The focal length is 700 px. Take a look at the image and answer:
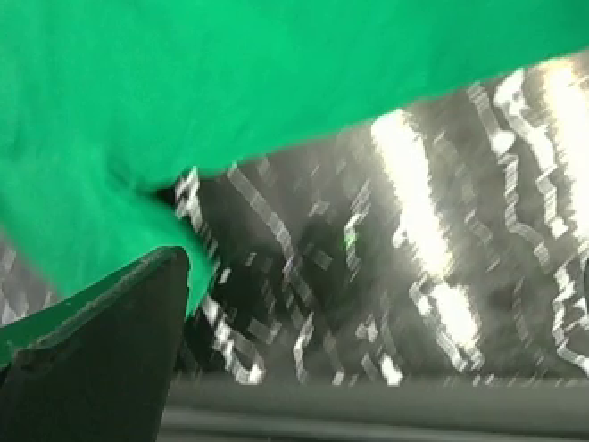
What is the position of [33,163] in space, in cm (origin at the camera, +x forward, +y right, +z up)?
(47.0, -16.5, 3.8)

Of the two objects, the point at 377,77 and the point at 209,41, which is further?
the point at 209,41

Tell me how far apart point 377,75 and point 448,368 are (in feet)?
0.438

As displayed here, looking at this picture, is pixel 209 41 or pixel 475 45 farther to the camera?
pixel 209 41

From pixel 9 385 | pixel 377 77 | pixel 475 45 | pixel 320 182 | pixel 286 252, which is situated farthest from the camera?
pixel 286 252

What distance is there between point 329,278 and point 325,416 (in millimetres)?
89

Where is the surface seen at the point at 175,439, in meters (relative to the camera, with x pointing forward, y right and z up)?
(0.495, -0.078, -0.147)

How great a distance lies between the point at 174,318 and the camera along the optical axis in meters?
0.147

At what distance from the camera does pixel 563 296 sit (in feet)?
0.843

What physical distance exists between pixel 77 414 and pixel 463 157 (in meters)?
0.191

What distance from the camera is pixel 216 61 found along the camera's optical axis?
0.329 meters

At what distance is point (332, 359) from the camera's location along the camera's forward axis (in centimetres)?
35.9

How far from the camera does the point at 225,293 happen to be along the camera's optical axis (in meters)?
0.397

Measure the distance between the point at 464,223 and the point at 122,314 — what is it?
0.181 m

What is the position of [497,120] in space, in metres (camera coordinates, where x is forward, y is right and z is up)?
(0.247, 0.074, 0.037)

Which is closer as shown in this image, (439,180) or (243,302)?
(439,180)

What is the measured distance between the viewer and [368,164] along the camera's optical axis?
29.5 centimetres

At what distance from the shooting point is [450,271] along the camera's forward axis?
0.288 meters

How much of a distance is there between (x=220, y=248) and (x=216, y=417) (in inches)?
5.06

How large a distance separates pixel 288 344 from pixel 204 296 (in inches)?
2.45

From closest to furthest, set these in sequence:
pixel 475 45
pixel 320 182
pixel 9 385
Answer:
pixel 9 385 < pixel 475 45 < pixel 320 182

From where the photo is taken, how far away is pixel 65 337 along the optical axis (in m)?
0.103

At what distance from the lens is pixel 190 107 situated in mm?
353
